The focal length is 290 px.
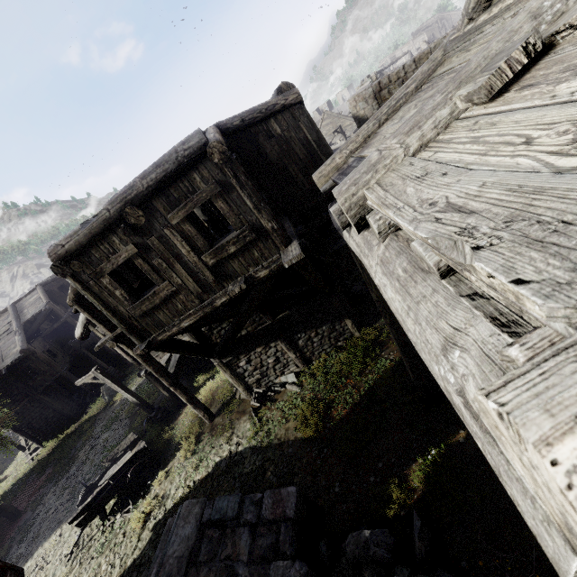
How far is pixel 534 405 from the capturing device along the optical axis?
1.45 feet

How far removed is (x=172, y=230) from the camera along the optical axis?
21.2 feet

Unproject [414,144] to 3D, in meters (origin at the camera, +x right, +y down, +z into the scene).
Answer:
(0.94, -1.07, 2.15)

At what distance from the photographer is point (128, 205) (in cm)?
610

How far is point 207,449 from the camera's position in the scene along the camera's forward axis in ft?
35.8

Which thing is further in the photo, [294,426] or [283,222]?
[294,426]

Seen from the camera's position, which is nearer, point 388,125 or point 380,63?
point 388,125

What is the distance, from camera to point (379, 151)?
2281 millimetres

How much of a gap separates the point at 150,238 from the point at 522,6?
6653 mm

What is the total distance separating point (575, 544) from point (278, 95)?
9.10 metres

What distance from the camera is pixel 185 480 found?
1029 cm

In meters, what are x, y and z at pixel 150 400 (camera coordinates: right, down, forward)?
(-8.34, 6.77, 17.39)

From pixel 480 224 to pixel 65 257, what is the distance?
7848 mm

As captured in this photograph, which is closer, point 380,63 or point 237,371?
point 237,371

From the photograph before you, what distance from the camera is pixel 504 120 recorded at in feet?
5.07

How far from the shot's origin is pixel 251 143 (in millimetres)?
7980

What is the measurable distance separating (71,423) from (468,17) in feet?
102

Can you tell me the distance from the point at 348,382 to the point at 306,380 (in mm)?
1894

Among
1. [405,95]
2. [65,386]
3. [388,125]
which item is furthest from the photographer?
[65,386]

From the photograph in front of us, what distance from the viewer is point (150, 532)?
30.6ft

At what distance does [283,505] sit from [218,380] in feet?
30.3

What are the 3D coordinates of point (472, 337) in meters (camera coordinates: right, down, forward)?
(0.68, 0.18, 1.07)

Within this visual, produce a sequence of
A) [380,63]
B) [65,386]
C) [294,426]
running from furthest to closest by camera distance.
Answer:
[380,63]
[65,386]
[294,426]
